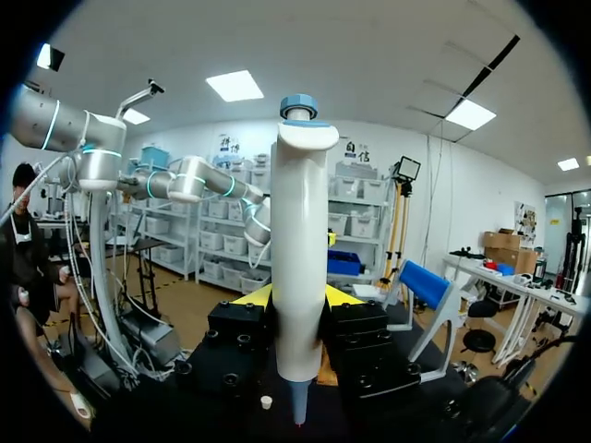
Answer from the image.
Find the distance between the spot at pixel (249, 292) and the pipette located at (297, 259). 2.28 metres
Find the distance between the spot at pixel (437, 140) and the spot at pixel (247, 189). 3.08 metres
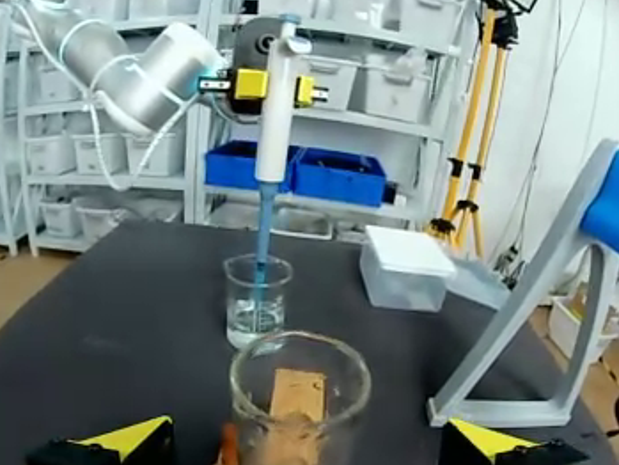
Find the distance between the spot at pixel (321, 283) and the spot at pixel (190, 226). 0.28 metres
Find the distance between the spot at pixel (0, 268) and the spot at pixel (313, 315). 2.38 metres
